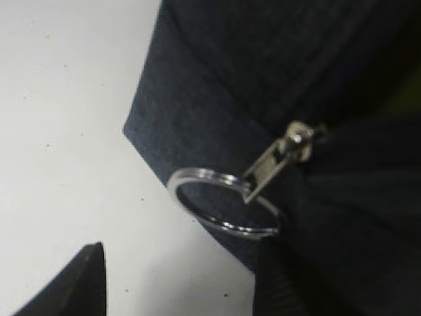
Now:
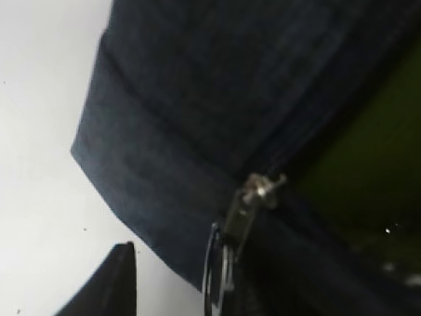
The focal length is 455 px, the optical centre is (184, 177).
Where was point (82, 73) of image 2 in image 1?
[128, 66]
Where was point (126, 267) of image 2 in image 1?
on the gripper
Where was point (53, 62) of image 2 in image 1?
[101, 57]
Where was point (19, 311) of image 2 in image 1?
hidden
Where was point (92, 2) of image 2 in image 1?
[137, 1]
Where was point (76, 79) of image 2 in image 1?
[123, 71]
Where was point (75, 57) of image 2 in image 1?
[122, 51]
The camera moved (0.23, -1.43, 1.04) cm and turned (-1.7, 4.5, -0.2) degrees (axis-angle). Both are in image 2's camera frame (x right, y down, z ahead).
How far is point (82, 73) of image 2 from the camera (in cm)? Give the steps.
In image 1: (128, 66)
Lens distortion: small
Corrected for the turn = (128, 66) rotated by (1.7, -4.5, 0.2) degrees = (91, 50)
Disparity in y = 50 - 73 = -23 px
Pixels from centre = 50 - 177 = -127 px
Depth = (focal length * move down - pixels from centre * move ahead) / disparity = (455 * (-1.43) - (-127) * 1.04) / (-23) = (-650.65 - (-132.08)) / (-23) = -518.57 / (-23) = 22.5 cm
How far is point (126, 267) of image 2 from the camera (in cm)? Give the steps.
In image 1: it moves with the camera, so can't triangulate
Depth ≈ 10.2 cm
